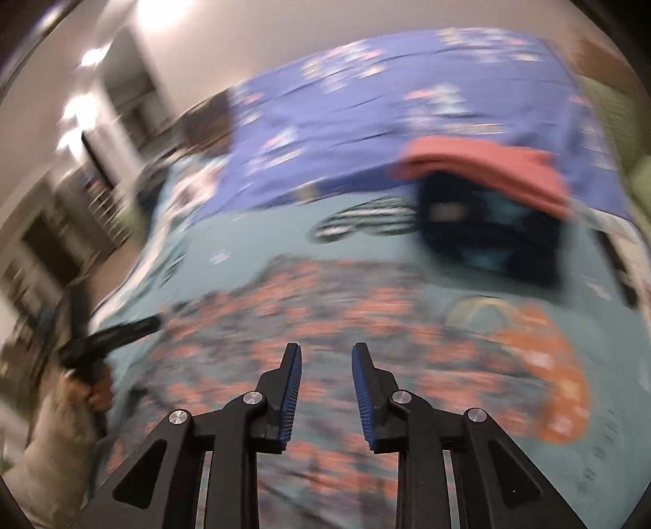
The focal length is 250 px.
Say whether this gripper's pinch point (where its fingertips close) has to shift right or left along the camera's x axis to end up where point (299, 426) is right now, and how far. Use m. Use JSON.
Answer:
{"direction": "left", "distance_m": 0.025}

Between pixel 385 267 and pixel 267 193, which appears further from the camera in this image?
pixel 267 193

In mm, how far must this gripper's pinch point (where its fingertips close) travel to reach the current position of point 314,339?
116

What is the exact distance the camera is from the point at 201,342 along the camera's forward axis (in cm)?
29.5

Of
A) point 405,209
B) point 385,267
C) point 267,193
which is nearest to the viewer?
point 385,267

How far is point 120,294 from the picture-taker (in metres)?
0.786

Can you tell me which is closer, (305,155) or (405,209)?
(405,209)

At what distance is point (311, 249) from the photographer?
34.9 cm

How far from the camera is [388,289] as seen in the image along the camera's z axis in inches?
10.01

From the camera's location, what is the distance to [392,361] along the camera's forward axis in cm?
20.4

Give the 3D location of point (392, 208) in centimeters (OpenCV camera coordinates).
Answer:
(10.3, -12.2, 37.2)

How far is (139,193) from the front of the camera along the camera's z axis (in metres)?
0.921

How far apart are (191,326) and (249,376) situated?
14.6cm

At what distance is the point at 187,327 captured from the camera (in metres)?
0.322

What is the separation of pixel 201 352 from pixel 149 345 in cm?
12.8

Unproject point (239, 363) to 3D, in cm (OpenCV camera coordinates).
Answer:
(-9.6, 8.5, 25.2)

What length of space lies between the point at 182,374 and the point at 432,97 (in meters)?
0.899

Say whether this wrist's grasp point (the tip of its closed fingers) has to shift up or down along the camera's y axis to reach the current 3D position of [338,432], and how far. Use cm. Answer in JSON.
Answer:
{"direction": "down", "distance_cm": 8.1}

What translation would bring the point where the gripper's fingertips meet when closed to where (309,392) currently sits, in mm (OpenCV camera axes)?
(-17, 57, 78)

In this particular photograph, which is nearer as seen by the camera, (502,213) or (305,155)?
(502,213)

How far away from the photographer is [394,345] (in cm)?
21.2

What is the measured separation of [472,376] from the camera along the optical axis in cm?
16.8

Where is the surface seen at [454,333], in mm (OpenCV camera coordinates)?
(113, 43, 200)

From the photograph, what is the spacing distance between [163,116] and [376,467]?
4339 mm

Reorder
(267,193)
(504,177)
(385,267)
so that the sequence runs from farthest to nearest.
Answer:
(267,193) → (385,267) → (504,177)

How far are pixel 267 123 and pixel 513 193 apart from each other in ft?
3.461

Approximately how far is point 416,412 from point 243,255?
38.3 cm
